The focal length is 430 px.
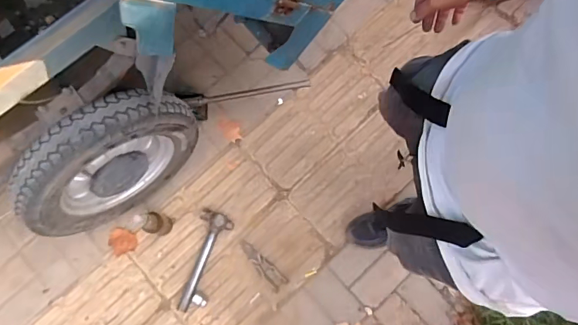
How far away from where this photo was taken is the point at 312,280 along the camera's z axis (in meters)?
1.30

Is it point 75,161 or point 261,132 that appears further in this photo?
point 261,132

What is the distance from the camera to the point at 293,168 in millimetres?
1385

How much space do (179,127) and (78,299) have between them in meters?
0.66

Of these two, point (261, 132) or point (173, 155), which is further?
point (261, 132)

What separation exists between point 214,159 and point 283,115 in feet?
0.89

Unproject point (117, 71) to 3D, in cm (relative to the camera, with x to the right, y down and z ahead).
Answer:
(-42.7, -22.6, 106.8)

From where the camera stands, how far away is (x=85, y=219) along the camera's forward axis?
45.76 inches

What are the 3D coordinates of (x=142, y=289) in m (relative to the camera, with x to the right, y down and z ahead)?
(-0.453, 0.392, 1.324)

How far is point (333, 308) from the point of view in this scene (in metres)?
1.29

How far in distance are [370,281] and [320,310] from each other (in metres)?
0.18

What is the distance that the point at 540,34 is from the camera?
11.72 inches

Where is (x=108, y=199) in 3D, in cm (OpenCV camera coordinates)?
(-50.3, 10.2, 119.3)

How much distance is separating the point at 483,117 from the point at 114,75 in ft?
3.02

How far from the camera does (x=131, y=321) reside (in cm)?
130.4

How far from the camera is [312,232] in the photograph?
1.36 m

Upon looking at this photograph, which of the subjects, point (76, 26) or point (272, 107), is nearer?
point (76, 26)

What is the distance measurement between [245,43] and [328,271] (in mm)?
801

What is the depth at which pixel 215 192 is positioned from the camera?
1376 mm

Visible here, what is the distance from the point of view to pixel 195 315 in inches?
51.14
